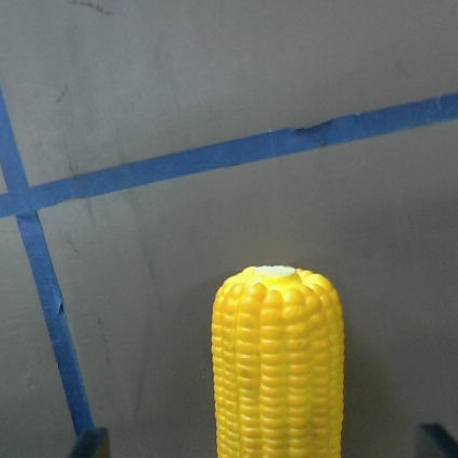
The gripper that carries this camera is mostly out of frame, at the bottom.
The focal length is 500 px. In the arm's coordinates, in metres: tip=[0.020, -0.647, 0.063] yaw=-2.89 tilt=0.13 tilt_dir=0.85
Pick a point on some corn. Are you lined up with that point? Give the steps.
Corn: at (276, 321)
Where the gripper would land: (258, 417)
Error right in the picture: about 0.006 m
Error up in the picture: about 0.036 m
Picture right, in the arm's axes = (cos(yaw), sin(yaw)) = (cos(-2.89), sin(-2.89)) = (-0.969, -0.249)
Picture up, in the arm's axes = (-sin(yaw), cos(yaw)) = (0.249, -0.969)
Move = error right * picture right + error up * picture up = 0.006 * (-0.969, -0.249) + 0.036 * (0.249, -0.969) = (0.003, -0.036) m
Target = tip + move = (0.020, -0.647) + (0.003, -0.036) = (0.023, -0.683) m
Length of the move = sqrt(0.003^2 + (-0.036)^2) = 0.036 m
Lined up (within 0.02 m)? 0.036 >= 0.02, so no
